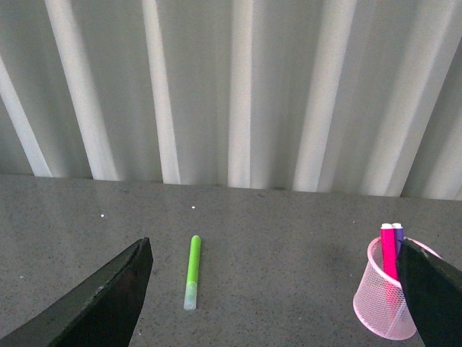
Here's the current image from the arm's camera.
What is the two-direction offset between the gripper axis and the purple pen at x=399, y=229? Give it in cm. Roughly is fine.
16 centimetres right and 14 centimetres down
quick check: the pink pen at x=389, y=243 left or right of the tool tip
right
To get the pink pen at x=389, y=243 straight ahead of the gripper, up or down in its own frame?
down
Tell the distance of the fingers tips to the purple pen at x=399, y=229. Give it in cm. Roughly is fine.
around 29 centimetres
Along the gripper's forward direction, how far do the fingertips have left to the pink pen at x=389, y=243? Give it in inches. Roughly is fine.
around 7 inches
